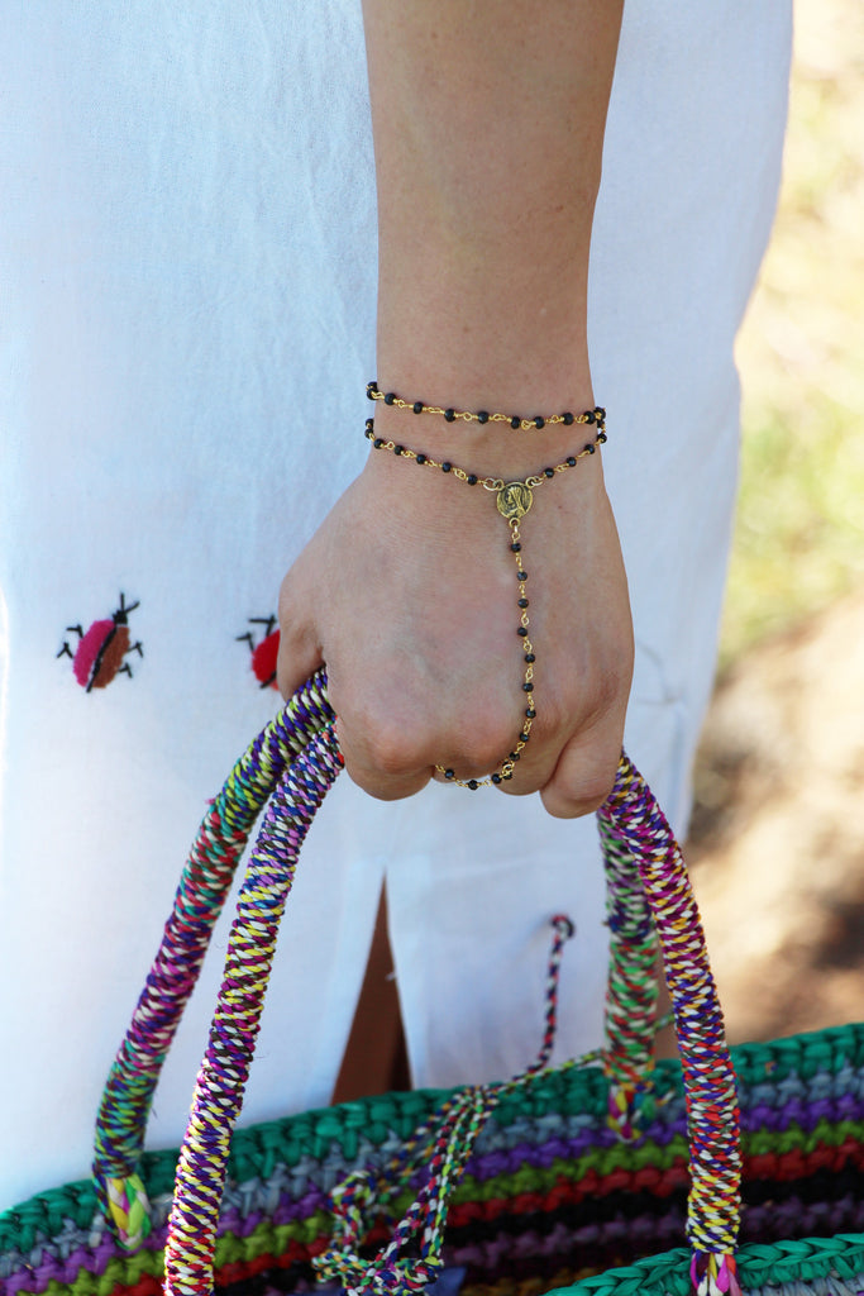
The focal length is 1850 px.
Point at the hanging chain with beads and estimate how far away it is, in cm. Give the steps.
Location: (514, 515)
Edge pixels: (486, 414), (509, 775)
Span in the image = √((509 - 486)² + (775 - 414)²) = 362 px
Real span ≈ 9.0 cm
Depth = focal length × real span / span in the image = 1850 × 9.0 / 362 = 46.0 cm
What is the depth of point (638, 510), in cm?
61.6
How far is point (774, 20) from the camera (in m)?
0.580
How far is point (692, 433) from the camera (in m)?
0.625
